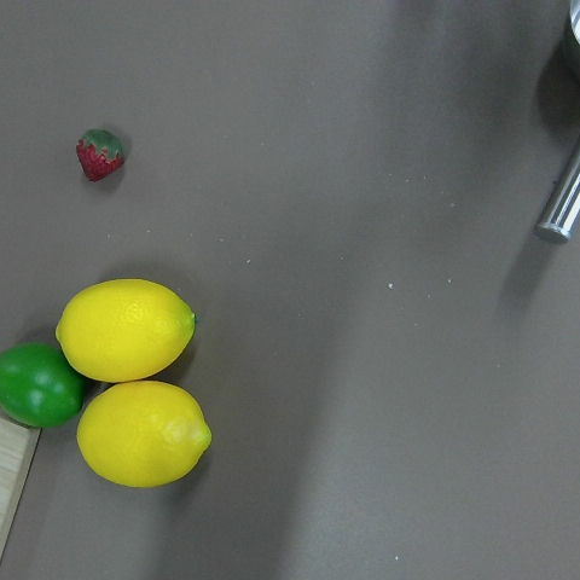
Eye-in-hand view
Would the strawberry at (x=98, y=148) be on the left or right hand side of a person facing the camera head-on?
right
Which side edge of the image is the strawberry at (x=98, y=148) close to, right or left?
left
